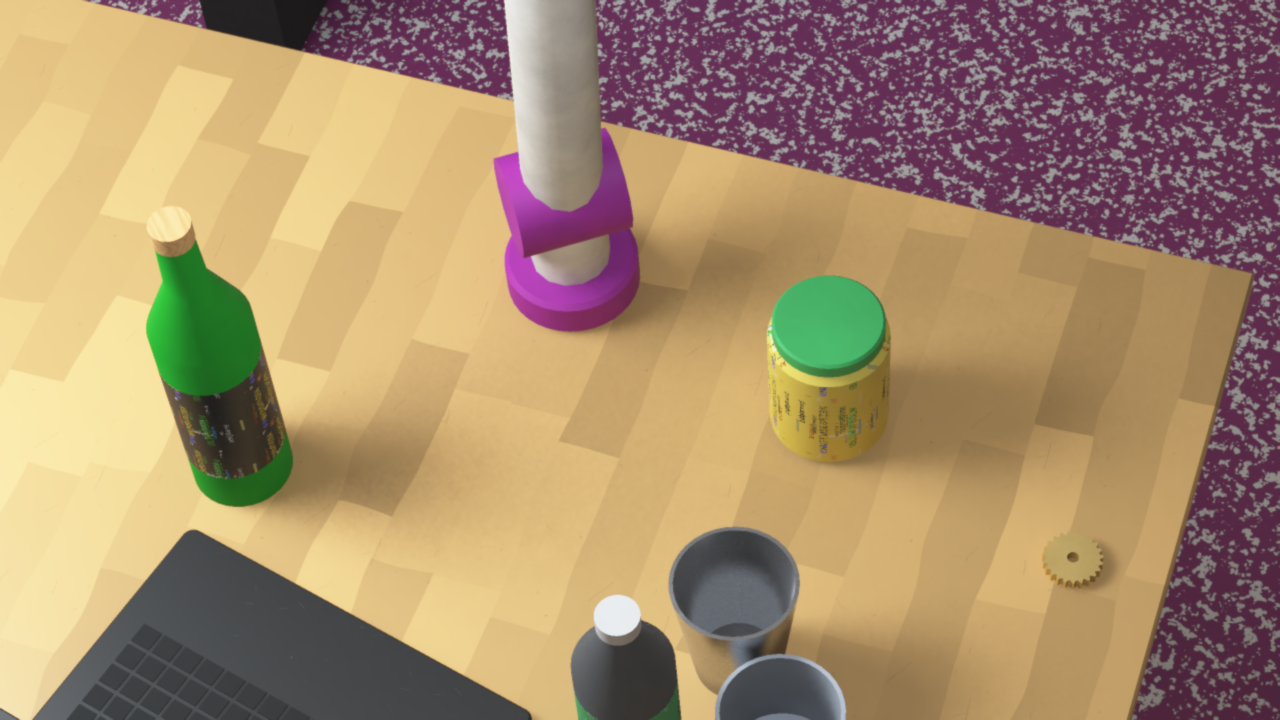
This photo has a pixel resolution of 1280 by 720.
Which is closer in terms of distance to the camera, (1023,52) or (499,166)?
(499,166)

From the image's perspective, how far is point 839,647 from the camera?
6.976 ft

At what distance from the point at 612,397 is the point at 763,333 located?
12.9cm

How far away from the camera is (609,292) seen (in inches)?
89.48

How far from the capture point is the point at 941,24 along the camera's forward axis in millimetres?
3325

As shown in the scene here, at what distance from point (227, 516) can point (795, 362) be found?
0.445 meters

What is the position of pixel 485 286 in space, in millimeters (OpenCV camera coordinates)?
(-121, -58, 2325)

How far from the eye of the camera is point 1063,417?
222.6 centimetres

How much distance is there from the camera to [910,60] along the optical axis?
329.8 centimetres

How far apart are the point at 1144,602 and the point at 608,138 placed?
0.519 metres

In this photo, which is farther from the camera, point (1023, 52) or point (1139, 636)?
point (1023, 52)

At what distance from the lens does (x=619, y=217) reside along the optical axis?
7.257ft

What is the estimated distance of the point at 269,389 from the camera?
215.1 centimetres

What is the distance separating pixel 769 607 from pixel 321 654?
1.062 ft

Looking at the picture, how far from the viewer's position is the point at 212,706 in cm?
211.3

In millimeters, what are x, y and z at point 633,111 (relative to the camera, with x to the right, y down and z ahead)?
(-7, -275, 3279)
